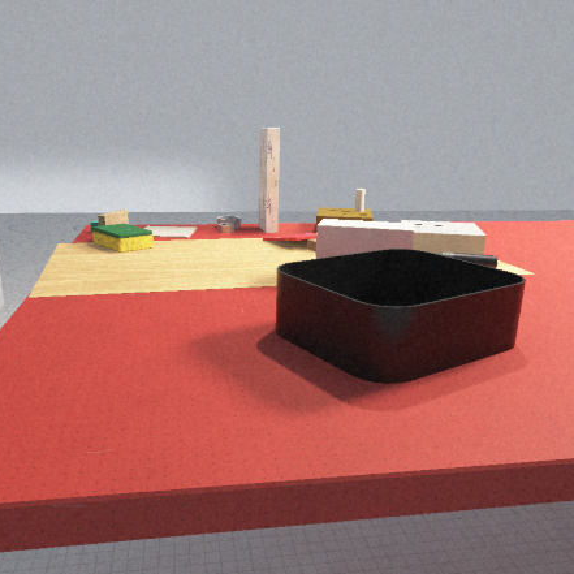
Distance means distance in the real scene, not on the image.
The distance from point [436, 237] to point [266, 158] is 31.7 cm.
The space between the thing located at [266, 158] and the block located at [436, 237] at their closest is 20.8 cm.
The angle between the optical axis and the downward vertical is 74 deg.
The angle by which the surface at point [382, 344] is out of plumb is 0 deg.
